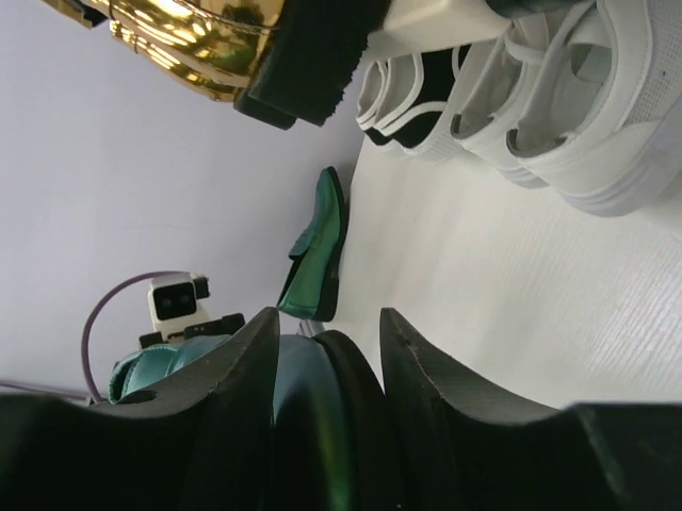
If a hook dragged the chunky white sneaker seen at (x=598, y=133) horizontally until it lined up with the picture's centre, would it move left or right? Left
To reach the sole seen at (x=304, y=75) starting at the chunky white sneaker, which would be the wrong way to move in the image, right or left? Right
